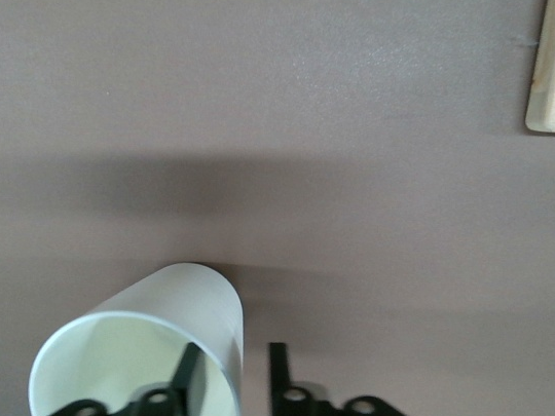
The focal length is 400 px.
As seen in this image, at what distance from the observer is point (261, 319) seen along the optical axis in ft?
0.687

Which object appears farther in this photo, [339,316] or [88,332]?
[339,316]

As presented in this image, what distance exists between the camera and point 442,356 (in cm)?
21.0

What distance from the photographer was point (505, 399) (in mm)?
214

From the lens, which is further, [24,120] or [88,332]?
[24,120]

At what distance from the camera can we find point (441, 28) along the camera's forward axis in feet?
0.585

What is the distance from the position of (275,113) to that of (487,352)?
16.5 cm

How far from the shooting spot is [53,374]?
0.142m

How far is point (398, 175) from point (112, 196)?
5.57 inches

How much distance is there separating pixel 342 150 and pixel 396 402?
141mm

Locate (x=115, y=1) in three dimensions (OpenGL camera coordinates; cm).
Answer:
(-7.4, 9.4, -18.0)

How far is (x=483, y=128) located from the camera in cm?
18.6

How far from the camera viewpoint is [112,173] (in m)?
0.196

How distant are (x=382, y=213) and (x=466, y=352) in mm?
89

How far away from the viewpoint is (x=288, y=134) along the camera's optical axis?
0.190m

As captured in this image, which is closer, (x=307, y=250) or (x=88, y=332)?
(x=88, y=332)

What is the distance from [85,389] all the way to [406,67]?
197 mm

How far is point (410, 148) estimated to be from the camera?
18.9cm

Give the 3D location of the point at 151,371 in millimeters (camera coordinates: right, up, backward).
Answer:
(-63, -81, -193)

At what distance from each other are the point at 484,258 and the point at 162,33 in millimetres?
188

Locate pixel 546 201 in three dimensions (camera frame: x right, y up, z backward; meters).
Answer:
(0.127, 0.003, -0.192)
